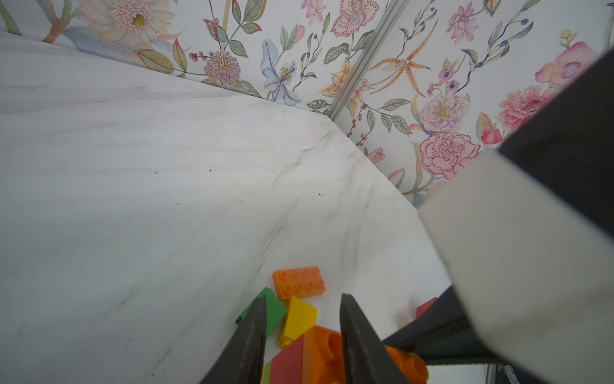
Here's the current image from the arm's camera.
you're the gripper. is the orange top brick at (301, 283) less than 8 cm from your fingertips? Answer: nope
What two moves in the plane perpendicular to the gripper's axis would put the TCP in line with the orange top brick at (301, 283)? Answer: left: 0.3 cm / down: 11.8 cm
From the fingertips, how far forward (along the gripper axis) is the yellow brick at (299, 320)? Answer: 7.4 cm
